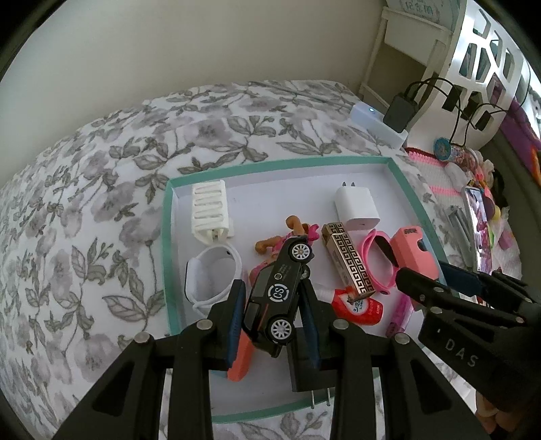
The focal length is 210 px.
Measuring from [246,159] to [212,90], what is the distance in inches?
9.65

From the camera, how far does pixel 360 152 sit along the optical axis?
0.954 ft

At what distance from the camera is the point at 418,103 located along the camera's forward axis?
270mm

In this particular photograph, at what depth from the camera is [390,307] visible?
0.598 feet

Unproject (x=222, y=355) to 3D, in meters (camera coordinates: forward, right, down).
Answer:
(0.065, -0.017, 0.045)

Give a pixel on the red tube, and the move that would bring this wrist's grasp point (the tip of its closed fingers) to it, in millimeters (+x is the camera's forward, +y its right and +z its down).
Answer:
[355, 308], offset (31, 75, 31)

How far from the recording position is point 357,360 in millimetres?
57

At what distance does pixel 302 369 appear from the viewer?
0.124m

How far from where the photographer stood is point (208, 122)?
0.935ft

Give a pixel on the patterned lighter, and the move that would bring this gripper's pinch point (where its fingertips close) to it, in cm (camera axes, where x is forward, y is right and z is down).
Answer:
(348, 262), offset (4.2, 7.0, -0.8)

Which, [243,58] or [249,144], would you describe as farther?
[243,58]

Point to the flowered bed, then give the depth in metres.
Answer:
(101,210), 0.212 metres

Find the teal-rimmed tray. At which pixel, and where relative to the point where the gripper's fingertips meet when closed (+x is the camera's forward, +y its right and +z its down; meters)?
(411,200), offset (0.098, 0.190, -0.078)

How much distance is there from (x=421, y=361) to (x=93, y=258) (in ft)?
0.987

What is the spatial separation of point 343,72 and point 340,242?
53.2 centimetres

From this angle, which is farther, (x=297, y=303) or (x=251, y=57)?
(x=251, y=57)

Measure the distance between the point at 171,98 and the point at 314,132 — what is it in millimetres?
312

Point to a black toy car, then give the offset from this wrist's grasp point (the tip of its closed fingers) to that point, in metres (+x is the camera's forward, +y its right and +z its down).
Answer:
(277, 291), offset (-0.026, 0.004, -0.004)

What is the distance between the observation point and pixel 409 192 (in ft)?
0.755

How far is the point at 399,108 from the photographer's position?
253 mm

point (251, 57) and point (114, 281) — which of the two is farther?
point (251, 57)

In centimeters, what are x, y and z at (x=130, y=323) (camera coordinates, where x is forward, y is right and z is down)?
(16.0, -14.0, 9.1)

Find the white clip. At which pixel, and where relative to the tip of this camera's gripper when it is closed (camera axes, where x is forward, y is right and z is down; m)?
[210, 212], offset (0.034, -0.048, -0.051)
